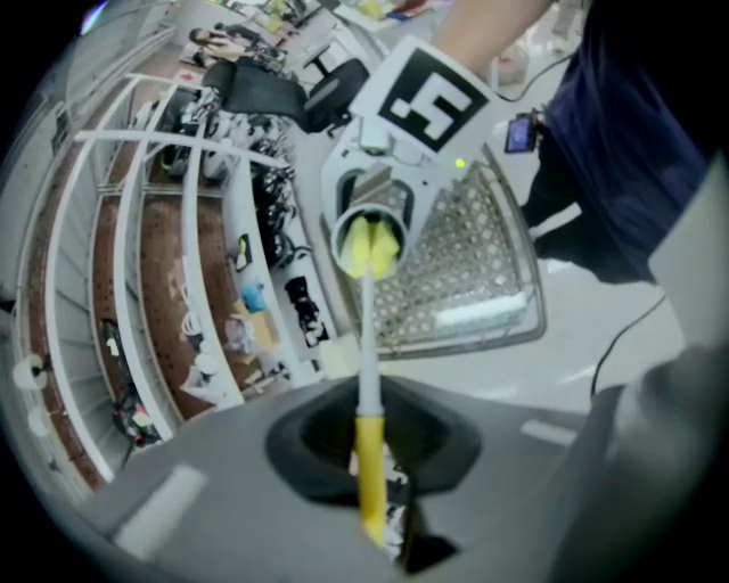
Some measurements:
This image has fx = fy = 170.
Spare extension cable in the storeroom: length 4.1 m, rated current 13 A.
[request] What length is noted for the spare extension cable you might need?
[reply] 4.1 m
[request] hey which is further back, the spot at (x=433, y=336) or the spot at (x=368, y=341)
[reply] the spot at (x=433, y=336)
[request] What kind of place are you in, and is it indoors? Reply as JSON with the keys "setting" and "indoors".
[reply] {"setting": "cluttered workshop or lab", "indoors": true}
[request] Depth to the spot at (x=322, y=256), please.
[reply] 143.4cm
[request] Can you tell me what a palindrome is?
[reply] A palindrome is a word or phrase that reads the same forwards and backwards, such as "level".
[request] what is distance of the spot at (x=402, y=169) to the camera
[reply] 13.0cm
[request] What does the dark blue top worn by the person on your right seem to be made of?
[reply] Fabric
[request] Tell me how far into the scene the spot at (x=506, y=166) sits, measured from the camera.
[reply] 43.9cm
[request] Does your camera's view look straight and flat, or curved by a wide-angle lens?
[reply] Curved, with dark rounded corners
